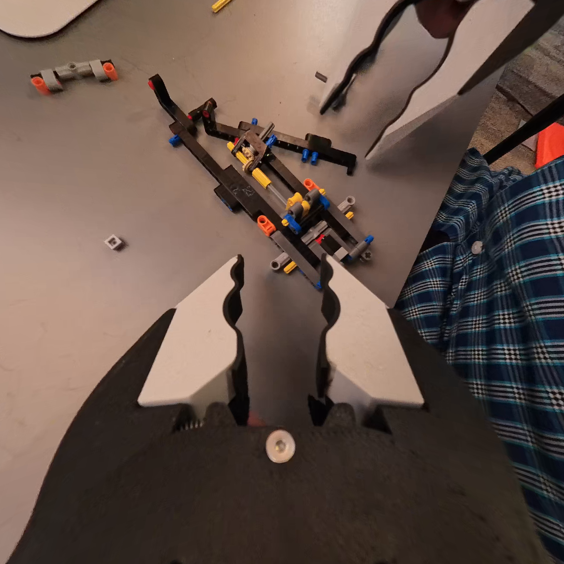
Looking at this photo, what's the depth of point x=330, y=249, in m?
Its depth is about 0.174 metres.
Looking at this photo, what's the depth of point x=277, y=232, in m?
Its depth is about 0.176 metres.
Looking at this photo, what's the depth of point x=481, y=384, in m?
Its depth is about 0.143 metres.
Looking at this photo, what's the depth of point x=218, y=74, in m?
Its depth is about 0.208 metres.
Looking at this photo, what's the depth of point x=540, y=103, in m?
Its depth is about 1.302 metres.
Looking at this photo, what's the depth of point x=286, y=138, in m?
Its depth is about 0.196 metres.
